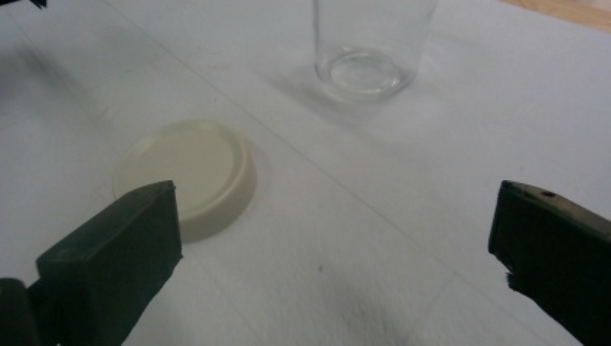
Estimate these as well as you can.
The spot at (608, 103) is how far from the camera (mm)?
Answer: 230 mm
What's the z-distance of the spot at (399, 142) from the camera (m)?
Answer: 0.218 m
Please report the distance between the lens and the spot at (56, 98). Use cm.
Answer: 26.6 cm
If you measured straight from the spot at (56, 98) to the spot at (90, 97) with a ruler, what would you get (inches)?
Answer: 1.1 in
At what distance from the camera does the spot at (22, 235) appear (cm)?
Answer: 18.6 cm
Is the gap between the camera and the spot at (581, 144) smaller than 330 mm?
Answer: Yes
